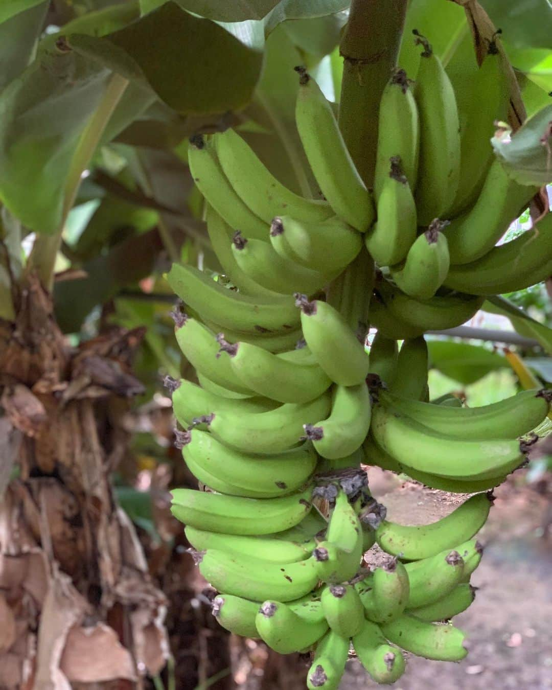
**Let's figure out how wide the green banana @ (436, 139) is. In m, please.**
About 0.035 meters.

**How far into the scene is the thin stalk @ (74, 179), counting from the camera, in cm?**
About 128.0 centimeters.

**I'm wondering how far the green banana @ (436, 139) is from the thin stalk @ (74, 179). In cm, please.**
About 61.5 centimeters.

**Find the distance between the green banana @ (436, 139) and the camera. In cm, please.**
About 82.5 centimeters.

